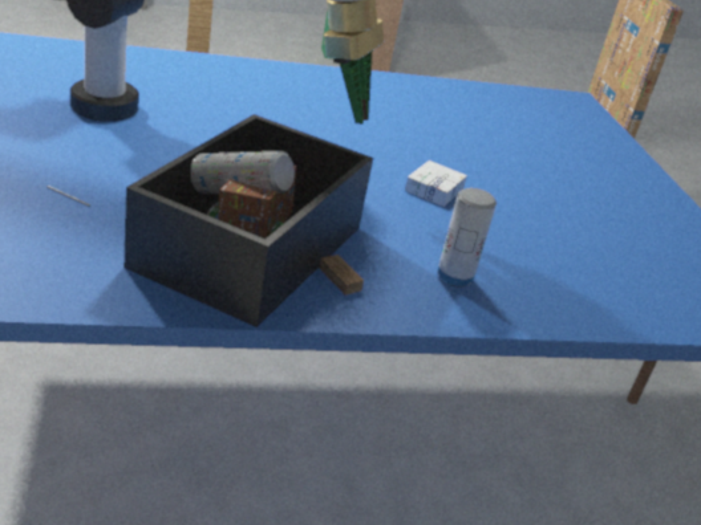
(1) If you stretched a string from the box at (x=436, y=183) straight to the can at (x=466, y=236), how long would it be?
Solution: roughly 0.9 feet
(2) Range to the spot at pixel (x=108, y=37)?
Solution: Maybe 4.5 feet.
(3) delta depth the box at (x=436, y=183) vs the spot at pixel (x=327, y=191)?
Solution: That's about 0.9 feet.
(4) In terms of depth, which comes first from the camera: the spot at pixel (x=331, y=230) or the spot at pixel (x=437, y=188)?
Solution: That's the spot at pixel (x=331, y=230).
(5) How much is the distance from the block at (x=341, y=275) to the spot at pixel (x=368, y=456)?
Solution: My estimate is 2.5 feet.
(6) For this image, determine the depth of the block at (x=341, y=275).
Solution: It's about 3.7 feet away.
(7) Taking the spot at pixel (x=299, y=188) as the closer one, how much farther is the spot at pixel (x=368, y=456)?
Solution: The spot at pixel (x=368, y=456) is 1.7 feet farther back.
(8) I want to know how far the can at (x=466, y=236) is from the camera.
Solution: Looks like 3.7 feet.
